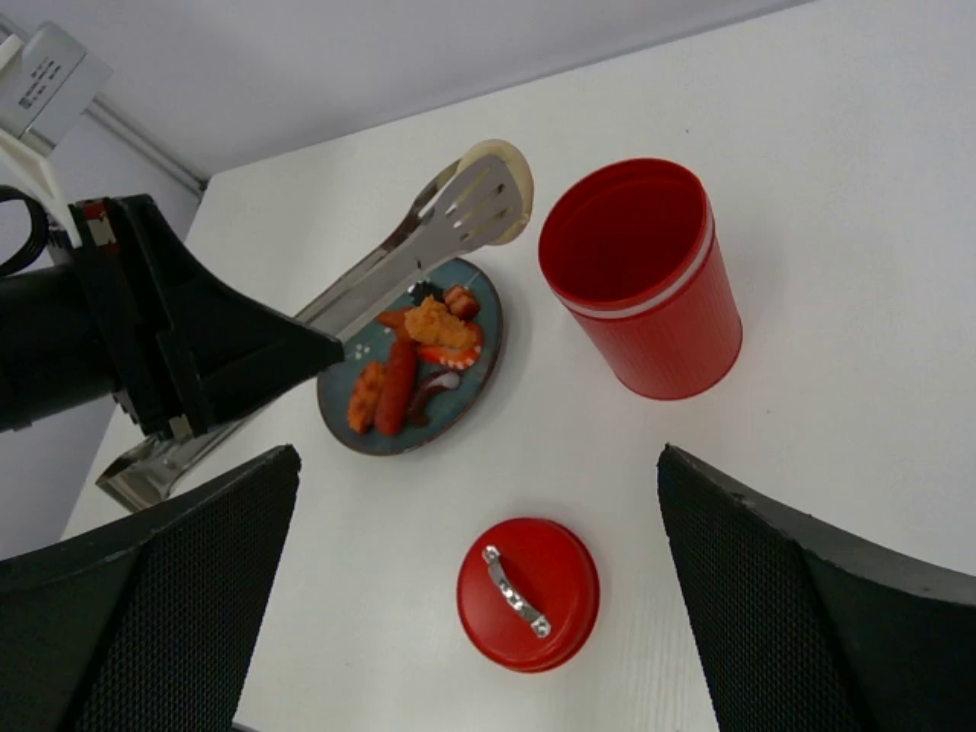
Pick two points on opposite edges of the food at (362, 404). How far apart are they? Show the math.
Actual span ~ 6.9 cm
Opposite edges: (356, 430), (374, 362)
Span in the image = sqrt((374 - 356)**2 + (430 - 362)**2) = 70 px
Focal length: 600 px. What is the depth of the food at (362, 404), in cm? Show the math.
Distance from the camera = focal length * actual span / span in the image = 600 * 6.9 / 70 = 59.1 cm
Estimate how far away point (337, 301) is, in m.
0.317
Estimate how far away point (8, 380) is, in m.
0.209
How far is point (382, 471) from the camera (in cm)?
55.6
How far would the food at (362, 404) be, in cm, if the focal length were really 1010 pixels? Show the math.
Distance from the camera = focal length * actual span / span in the image = 1010 * 6.9 / 70 = 99.6 cm
